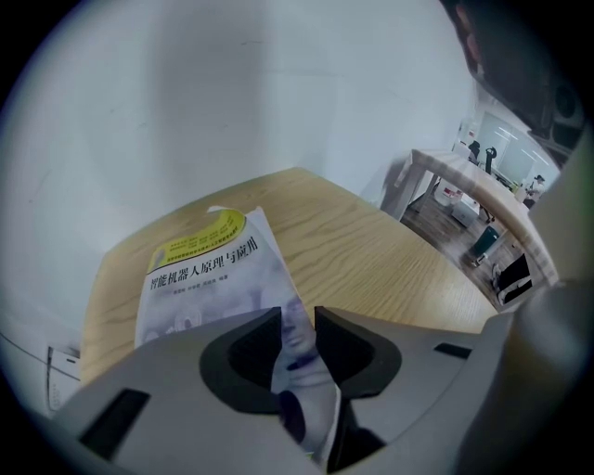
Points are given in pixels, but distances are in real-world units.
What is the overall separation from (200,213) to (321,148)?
37.8 centimetres

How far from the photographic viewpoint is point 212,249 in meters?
0.166

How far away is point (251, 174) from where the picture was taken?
33.6 cm

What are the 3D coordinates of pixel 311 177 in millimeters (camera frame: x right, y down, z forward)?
(39, -149, 331)

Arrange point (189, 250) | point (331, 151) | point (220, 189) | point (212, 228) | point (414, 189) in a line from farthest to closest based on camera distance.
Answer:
point (414, 189) → point (331, 151) → point (220, 189) → point (212, 228) → point (189, 250)

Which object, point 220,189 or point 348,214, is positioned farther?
point 220,189

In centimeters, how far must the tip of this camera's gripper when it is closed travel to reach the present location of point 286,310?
2.3

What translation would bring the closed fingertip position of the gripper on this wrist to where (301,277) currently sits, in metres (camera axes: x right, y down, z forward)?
(-0.002, -0.009, 0.041)

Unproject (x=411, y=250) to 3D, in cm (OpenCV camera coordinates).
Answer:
(16.6, 1.8, 16.8)

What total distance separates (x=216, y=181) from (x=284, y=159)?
185mm

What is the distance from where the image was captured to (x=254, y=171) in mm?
333

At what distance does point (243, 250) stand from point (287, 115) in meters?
0.336

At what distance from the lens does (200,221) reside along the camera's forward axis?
0.780 ft

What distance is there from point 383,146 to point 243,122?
1.980ft

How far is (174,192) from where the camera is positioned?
254mm

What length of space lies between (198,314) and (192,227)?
17.8 centimetres

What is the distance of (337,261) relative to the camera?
16.3 cm

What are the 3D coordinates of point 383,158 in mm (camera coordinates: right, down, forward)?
(430, -390, 567)

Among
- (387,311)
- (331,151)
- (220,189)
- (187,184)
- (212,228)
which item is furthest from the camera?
(331,151)

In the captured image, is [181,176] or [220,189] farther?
[220,189]

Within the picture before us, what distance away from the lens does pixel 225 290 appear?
128 mm

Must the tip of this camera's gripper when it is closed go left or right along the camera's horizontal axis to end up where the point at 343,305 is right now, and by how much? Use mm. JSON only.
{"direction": "right", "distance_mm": 40}

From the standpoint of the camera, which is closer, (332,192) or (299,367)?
(299,367)

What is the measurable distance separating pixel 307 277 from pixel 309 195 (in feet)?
0.579

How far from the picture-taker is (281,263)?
158 mm

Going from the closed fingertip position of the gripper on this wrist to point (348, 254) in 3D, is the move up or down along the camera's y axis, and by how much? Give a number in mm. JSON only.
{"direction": "up", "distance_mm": 32}

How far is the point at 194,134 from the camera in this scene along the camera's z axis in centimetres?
20.8
